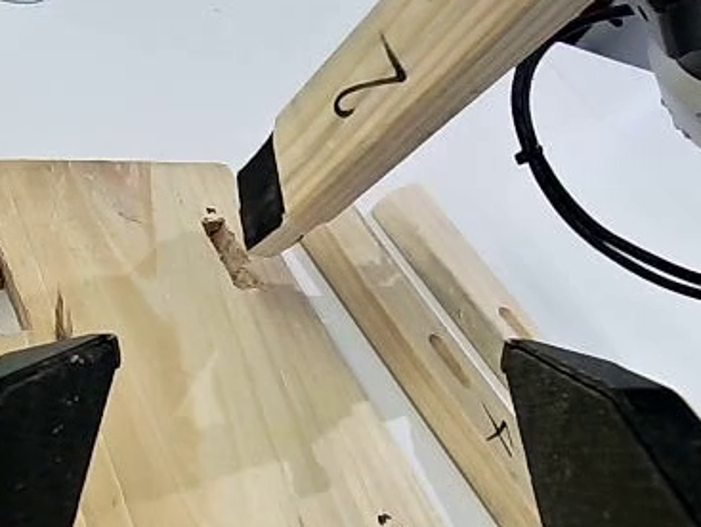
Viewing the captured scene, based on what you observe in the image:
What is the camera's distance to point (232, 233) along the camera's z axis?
241mm

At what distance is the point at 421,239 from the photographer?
13.27 inches

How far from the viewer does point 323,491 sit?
187mm

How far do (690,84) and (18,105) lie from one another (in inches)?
10.75

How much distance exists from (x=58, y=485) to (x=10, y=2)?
0.987ft

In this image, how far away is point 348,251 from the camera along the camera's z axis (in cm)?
28.2

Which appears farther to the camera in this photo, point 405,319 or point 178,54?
point 178,54

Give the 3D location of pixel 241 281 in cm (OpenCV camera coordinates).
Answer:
(-4.4, 0.7, 22.8)

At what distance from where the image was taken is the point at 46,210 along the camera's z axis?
19.7 centimetres

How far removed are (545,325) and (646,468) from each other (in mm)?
340

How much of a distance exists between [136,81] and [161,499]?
23.2 cm

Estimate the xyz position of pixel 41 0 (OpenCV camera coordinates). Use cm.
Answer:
(-16.2, -13.7, 30.8)

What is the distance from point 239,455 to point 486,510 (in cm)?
13.2

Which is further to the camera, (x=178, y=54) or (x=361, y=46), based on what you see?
(x=178, y=54)

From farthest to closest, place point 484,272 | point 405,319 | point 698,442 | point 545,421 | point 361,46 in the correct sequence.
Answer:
point 484,272, point 405,319, point 361,46, point 545,421, point 698,442

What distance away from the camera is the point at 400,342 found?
268mm

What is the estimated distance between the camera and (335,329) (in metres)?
0.272

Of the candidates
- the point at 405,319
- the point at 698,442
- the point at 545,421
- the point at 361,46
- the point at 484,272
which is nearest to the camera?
the point at 698,442

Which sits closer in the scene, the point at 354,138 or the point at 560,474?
the point at 560,474

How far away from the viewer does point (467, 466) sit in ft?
0.835

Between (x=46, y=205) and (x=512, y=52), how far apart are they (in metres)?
0.156

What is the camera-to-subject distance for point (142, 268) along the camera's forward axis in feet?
0.667

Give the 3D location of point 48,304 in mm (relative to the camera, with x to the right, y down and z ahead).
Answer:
(-93, 13, 175)
